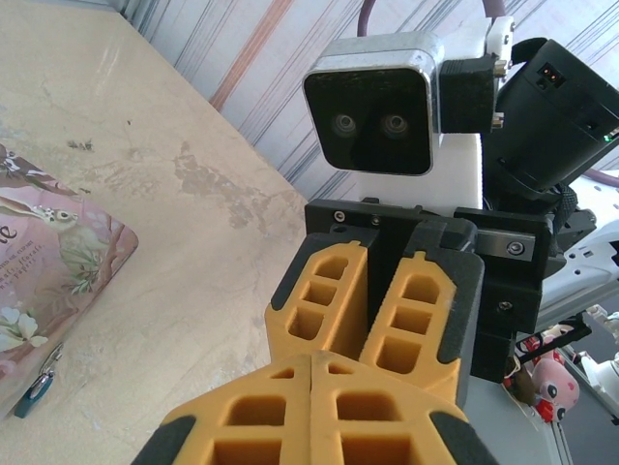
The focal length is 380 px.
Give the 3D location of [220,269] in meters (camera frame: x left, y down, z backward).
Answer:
(0.110, 0.051, -0.486)

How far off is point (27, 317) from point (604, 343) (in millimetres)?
1407

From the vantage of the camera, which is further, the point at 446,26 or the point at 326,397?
the point at 446,26

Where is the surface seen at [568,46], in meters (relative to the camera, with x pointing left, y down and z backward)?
(-0.406, -0.284, -0.577)

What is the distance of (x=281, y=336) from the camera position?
11.8 cm

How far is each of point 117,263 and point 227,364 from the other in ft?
0.569

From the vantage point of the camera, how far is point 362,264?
13.3cm

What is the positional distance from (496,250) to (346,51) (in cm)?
9.0

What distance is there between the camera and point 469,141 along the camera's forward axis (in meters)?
0.134

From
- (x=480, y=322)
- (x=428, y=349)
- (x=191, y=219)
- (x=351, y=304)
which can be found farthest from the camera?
(x=191, y=219)

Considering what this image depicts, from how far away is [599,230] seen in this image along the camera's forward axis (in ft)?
0.957

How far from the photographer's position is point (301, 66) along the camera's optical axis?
71.6 cm

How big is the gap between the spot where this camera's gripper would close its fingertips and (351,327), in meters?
0.038

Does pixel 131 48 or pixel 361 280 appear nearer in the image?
pixel 361 280

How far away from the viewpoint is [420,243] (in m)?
0.130

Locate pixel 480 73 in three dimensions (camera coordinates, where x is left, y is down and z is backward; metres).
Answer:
(-0.051, -0.046, -0.110)

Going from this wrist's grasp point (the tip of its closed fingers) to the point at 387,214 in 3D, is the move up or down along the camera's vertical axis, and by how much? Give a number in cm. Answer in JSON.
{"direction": "up", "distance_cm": 4.0}

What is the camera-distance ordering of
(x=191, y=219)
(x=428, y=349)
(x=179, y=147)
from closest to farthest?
1. (x=428, y=349)
2. (x=191, y=219)
3. (x=179, y=147)

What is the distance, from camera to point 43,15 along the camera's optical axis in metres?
0.569

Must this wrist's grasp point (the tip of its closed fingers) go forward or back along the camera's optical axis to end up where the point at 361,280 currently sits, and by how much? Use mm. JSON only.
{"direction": "forward", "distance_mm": 40}

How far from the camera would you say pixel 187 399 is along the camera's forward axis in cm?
35.7

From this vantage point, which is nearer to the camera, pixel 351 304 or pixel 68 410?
pixel 351 304

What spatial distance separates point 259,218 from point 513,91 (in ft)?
1.527

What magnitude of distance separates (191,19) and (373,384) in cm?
84.7

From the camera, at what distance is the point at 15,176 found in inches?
11.39

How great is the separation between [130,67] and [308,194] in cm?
40.4

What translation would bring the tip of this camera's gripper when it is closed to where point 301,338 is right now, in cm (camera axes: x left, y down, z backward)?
(0.2, 0.2, -3.1)
